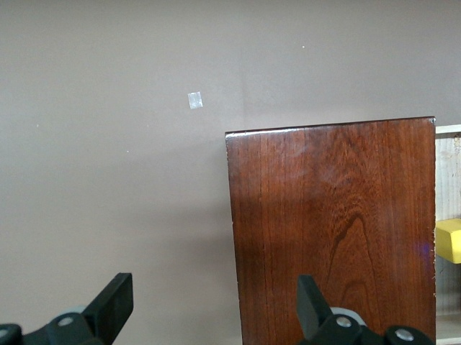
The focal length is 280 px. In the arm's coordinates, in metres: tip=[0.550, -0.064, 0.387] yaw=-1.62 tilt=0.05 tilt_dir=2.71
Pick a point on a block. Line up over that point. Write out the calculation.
Block: pixel (448, 241)
Where the gripper would land: (231, 181)
Gap right in the image ≈ 0.318 m
Gap up in the image ≈ -0.069 m
Image right, in the arm's axes = (cos(yaw), sin(yaw)) = (cos(-1.62), sin(-1.62)) = (-0.049, -0.999)
Image up, in the arm's axes = (-sin(yaw), cos(yaw)) = (0.999, -0.049)
Move = gap right × image right + gap up × image up = 0.318 × (-0.049, -0.999) + (-0.069) × (0.999, -0.049) = (-0.085, -0.314) m
Target = tip + move = (0.550, -0.064) + (-0.085, -0.314) = (0.465, -0.378) m
Length of the move = √((-0.085)² + (-0.314)²) = 0.325 m
Already lined up (within 0.02 m)? 0.325 ≥ 0.02, so no
